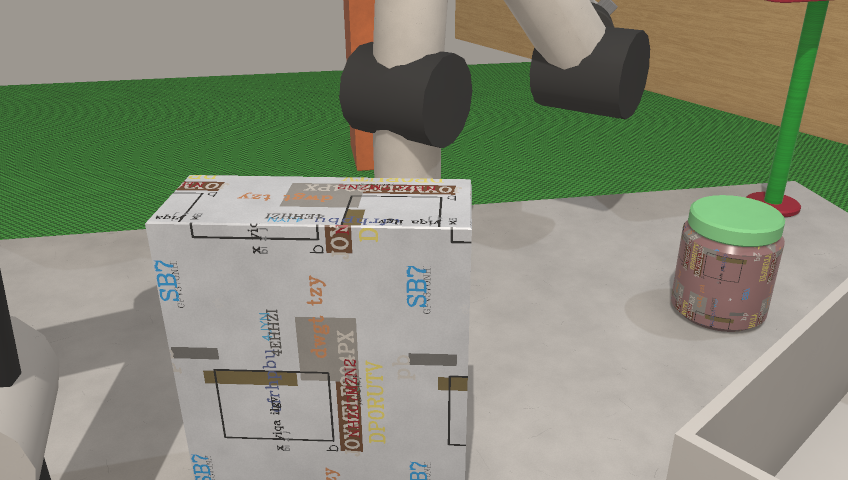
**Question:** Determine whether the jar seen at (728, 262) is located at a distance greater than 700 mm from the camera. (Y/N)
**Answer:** N.

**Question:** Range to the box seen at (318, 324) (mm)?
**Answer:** 371

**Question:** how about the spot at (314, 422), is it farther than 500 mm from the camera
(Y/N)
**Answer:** N.

